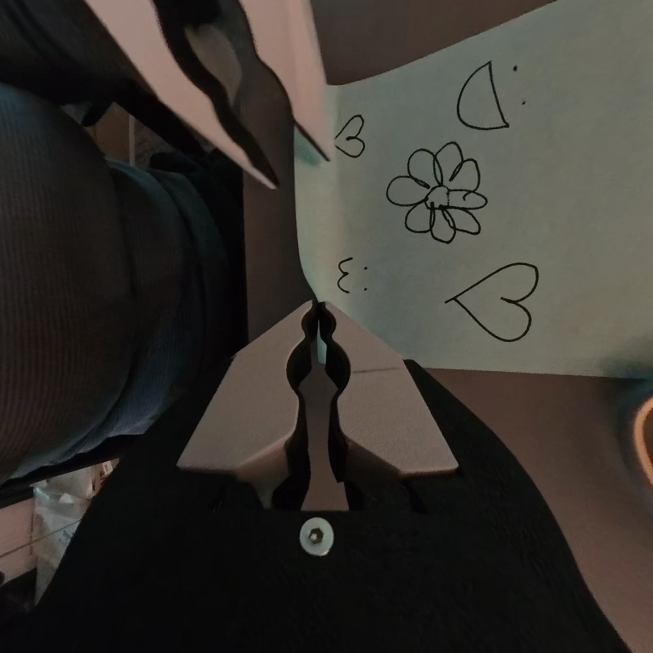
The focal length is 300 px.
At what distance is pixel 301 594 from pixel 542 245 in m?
0.145

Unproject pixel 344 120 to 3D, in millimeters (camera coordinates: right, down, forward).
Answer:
(10, -115, 169)

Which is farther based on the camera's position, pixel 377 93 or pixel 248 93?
pixel 248 93

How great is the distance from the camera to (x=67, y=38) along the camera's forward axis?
24.5 centimetres

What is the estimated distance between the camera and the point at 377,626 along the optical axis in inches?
1.59

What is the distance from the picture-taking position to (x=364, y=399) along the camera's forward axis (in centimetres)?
8.2

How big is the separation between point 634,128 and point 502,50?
0.064 metres

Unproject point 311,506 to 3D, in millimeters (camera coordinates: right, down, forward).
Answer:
(-8, 104, 169)

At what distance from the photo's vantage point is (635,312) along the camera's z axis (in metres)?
0.113

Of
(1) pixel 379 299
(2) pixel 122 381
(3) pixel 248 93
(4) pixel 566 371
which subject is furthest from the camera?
(2) pixel 122 381

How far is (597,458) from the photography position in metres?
0.115

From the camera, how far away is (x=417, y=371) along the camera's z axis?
9.2 centimetres

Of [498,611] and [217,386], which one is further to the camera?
[217,386]

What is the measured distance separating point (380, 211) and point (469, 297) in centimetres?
6.3

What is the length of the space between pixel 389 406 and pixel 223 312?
0.296 metres

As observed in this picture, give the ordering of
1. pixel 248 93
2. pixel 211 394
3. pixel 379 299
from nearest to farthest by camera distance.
pixel 211 394 < pixel 379 299 < pixel 248 93

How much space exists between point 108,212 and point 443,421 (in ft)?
1.024

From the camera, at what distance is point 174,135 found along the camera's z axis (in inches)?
20.30

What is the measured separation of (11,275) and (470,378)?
0.977 feet

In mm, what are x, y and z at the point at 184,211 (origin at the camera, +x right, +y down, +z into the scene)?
(-164, -132, 340)

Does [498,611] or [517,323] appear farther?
[517,323]

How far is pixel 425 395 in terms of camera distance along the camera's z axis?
0.083m

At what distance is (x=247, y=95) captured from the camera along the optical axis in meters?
0.203
